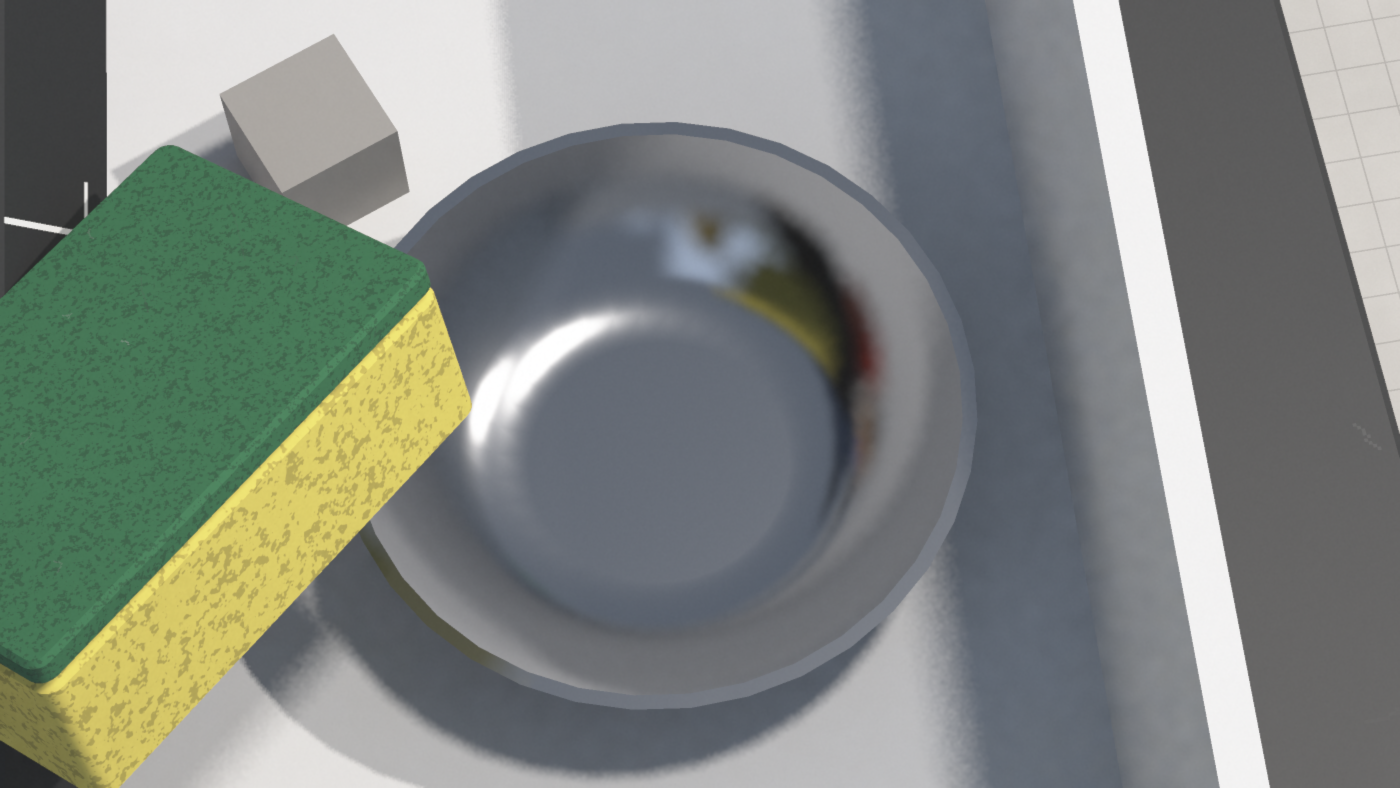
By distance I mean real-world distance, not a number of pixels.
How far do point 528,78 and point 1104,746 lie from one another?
199 millimetres

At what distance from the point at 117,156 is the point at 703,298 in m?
0.14

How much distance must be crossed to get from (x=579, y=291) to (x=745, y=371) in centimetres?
4.0

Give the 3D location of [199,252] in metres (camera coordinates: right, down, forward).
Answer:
(-0.091, -0.026, 0.651)

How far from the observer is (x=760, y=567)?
753mm

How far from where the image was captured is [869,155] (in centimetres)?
79.7

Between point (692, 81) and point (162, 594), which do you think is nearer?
point (162, 594)

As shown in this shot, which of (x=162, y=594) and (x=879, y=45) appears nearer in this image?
(x=162, y=594)

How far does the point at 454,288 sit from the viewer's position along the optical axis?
0.76m

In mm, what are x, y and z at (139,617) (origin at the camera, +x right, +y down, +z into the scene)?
(-95, 38, 610)

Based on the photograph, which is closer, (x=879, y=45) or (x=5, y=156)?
(x=5, y=156)

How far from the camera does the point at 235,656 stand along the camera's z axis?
63.6 centimetres

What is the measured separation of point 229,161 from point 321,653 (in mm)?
119

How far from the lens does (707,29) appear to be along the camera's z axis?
2.660 ft

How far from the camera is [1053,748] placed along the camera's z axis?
739 millimetres

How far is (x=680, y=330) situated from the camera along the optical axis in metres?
0.78

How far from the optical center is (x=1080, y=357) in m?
0.72
